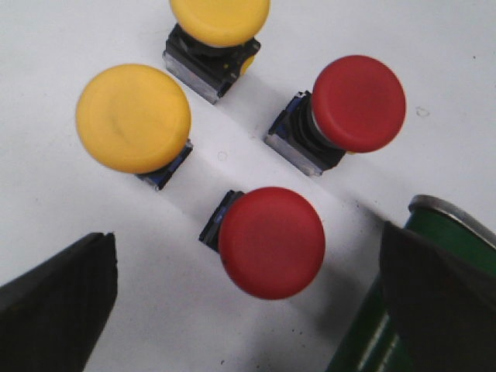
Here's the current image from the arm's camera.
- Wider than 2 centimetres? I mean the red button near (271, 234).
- Yes
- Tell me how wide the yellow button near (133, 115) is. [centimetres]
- Roughly 3.7 centimetres
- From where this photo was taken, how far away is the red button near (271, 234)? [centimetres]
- Roughly 13.3 centimetres
